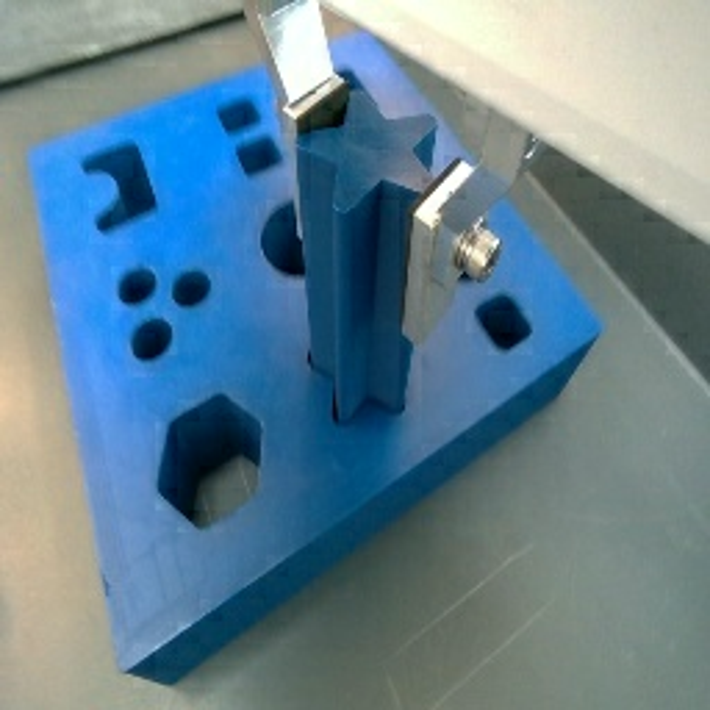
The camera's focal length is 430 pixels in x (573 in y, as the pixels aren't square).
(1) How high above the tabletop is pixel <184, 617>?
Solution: Its height is 2.0 inches.
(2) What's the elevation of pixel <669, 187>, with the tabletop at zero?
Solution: Its height is 6.7 inches.
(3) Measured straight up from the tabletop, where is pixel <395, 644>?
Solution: Its height is 0.0 inches.
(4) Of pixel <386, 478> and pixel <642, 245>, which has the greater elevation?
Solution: Pixel <386, 478> is higher.
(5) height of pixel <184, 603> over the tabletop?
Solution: It's 2.0 inches up.
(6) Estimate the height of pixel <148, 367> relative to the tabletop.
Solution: Its height is 1.9 inches.
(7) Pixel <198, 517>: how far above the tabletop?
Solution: It's 0.0 inches up.
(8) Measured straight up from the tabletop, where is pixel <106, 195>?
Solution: Its height is 1.9 inches.
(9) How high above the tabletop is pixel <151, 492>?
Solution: Its height is 1.9 inches.
